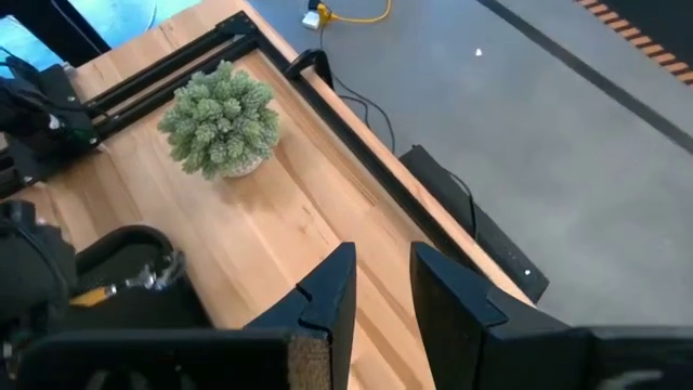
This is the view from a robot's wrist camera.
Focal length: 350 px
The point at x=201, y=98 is 13 cm above the work surface.
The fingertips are 36 cm off the work surface.
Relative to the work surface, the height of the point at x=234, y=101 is 13 cm.
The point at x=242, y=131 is 10 cm above the work surface.
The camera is 47 cm above the work surface.
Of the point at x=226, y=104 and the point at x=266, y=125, the point at x=266, y=125 is lower.
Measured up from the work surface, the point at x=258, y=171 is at 0 cm.
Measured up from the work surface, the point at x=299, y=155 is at 0 cm.
